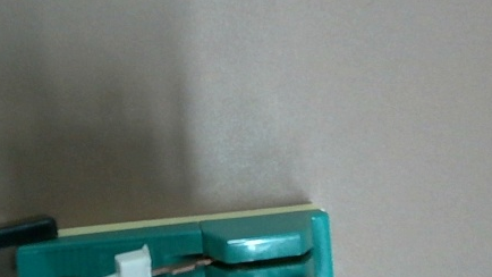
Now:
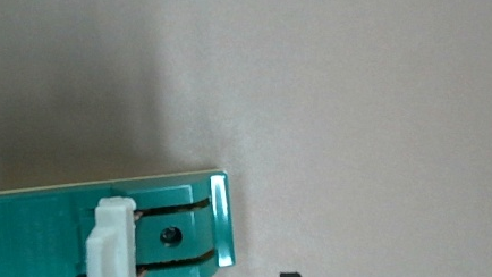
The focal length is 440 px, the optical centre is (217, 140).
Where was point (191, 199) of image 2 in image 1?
[299, 250]
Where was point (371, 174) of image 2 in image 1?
[482, 210]
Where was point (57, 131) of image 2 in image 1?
[131, 160]
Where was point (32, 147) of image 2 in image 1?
[104, 178]
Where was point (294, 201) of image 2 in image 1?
[394, 241]
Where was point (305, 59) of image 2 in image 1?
[409, 79]
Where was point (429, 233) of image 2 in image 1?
out of view
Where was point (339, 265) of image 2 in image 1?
out of view
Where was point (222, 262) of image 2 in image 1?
out of view
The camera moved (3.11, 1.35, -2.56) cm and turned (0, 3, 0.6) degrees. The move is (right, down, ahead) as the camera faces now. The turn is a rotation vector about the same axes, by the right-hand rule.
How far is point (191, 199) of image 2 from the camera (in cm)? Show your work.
Match in image 1: (299, 250)
Lens distortion: small
Without the rotation = (299, 250) rotated by (0, -3, -0.6) degrees = (277, 248)
Shift in x = 277 − 191 = 86 px
Pixels from centre = 277 − 217 = 60 px
Depth = (focal length × move right − pixels from centre × move ahead) ÷ shift = (440 × 3.11 − 60 × (-2.56)) ÷ 86 = (1368.4 − (-153.6)) ÷ 86 = 1522 ÷ 86 = 17.7 cm
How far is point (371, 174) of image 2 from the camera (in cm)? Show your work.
Match in image 1: (482, 210)
Lens distortion: small
Without the rotation = (482, 210) rotated by (0, -3, -0.6) degrees = (452, 205)
Shift in x = 452 − 371 = 81 px
Pixels from centre = 452 − 217 = 235 px
Depth = (focal length × move right − pixels from centre × move ahead) ÷ shift = (440 × 3.11 − 235 × (-2.56)) ÷ 81 = (1368.4 − (-601.6)) ÷ 81 = 1970 ÷ 81 = 24.3 cm
